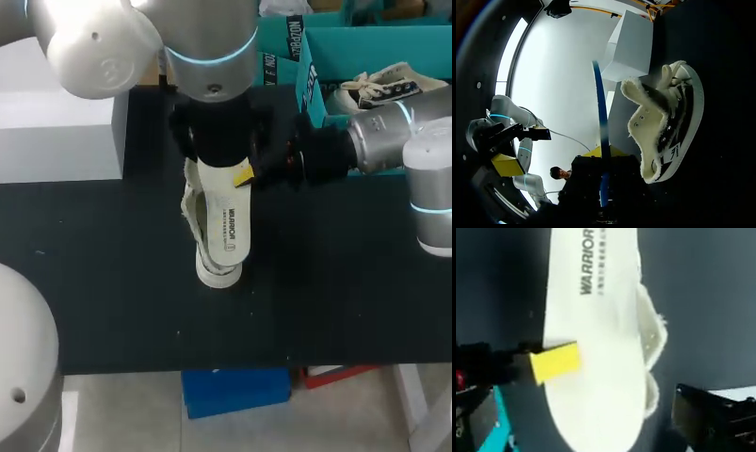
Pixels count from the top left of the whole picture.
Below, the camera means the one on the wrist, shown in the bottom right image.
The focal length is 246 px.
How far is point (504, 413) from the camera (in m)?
0.434
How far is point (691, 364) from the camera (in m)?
0.374
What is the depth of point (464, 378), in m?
0.160
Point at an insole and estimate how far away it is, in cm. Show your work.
Position in the image: (594, 299)
Opposite edges: (546, 321), (638, 318)
Size in the image = sqrt((638 - 546)**2 + (321 - 318)**2) = 92 px
Actual size ~ 7.1 cm
Distance from the camera = focal length * actual size / size in the image = 246 * 7.1 / 92 = 19.0 cm
